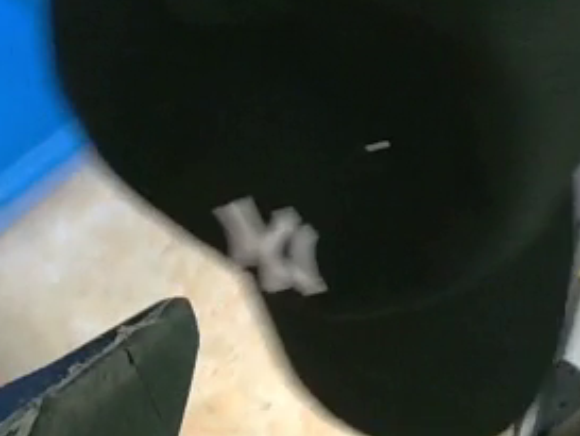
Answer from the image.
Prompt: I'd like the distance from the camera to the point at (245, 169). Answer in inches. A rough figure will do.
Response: 8in

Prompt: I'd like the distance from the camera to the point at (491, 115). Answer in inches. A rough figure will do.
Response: 7in

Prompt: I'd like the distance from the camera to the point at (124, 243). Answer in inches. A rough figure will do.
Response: 24in

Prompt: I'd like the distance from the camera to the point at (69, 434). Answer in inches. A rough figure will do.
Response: 4in

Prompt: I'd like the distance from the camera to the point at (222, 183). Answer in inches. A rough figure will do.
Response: 9in

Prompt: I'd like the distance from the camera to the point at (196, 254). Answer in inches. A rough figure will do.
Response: 25in

